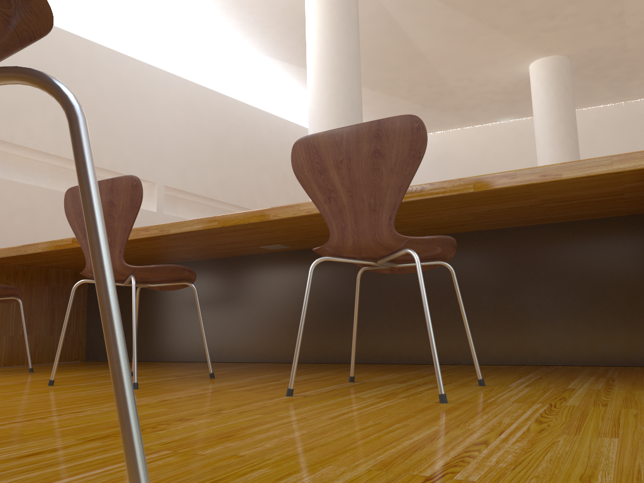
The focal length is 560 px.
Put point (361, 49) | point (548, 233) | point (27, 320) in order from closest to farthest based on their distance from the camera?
1. point (548, 233)
2. point (27, 320)
3. point (361, 49)

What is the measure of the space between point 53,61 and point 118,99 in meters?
0.61

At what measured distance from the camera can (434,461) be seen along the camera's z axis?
72 cm

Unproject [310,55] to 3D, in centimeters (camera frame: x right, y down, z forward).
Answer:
(-9, -145, 433)

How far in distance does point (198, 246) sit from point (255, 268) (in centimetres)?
40

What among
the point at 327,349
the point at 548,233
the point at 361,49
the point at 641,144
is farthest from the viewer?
the point at 641,144

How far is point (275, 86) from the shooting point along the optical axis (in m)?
6.76

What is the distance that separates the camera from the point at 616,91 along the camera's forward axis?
22.6ft

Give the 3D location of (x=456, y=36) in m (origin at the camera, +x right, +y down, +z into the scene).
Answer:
(1.36, -2.08, 5.66)

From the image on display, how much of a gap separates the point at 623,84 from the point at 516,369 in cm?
598

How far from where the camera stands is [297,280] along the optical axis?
2779 mm

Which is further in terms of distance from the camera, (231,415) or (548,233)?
(548,233)

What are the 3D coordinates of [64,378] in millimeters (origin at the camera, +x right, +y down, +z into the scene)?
(-1018, 541, 2205)

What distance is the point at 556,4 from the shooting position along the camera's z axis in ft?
16.8

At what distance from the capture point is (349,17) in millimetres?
4317

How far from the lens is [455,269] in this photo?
2397 millimetres

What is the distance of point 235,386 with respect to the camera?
5.65 feet

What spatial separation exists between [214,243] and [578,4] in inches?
175

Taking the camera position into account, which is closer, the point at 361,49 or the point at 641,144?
the point at 361,49

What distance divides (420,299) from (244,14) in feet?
12.5

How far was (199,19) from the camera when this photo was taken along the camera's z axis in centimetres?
526

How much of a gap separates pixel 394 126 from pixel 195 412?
82 centimetres
